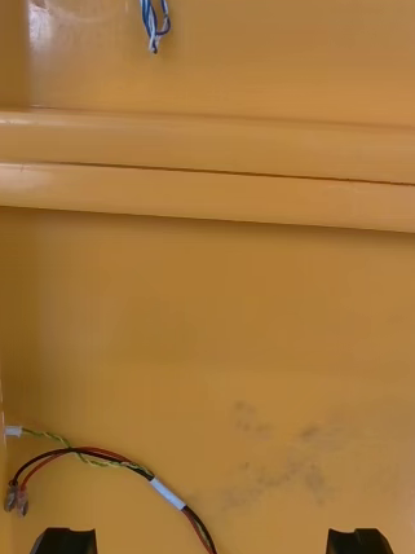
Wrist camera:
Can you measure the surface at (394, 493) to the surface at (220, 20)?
244 millimeters
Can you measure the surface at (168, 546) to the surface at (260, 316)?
147 millimeters
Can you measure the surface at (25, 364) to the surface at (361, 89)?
205 millimeters
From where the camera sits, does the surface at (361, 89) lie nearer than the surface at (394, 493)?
yes
